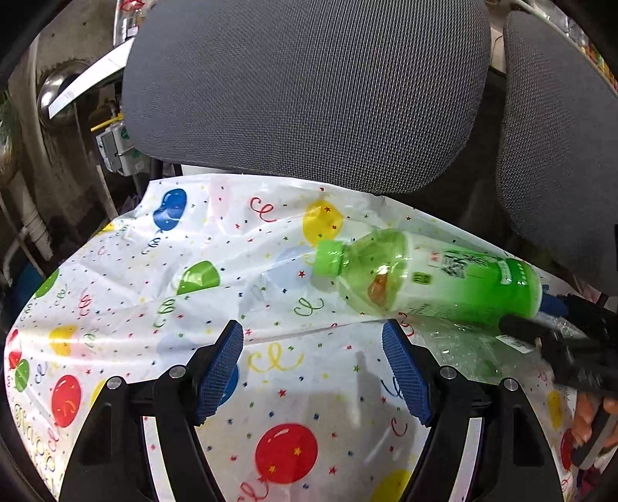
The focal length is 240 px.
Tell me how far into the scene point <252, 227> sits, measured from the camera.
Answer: Close to 21.4 centimetres.
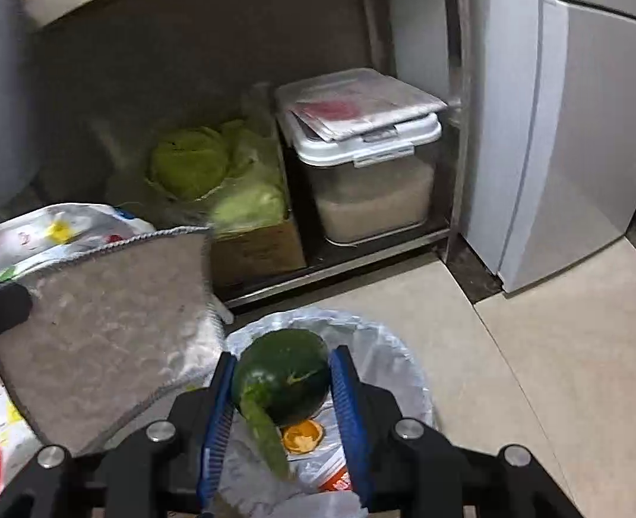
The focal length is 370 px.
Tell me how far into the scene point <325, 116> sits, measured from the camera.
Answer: Close to 59.6 centimetres.
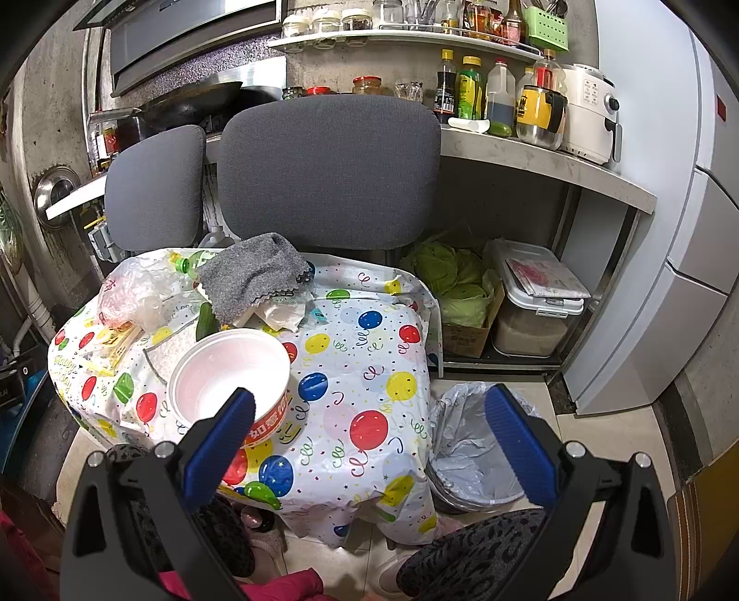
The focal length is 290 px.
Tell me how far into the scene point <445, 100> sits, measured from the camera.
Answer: Close to 62.0 centimetres.
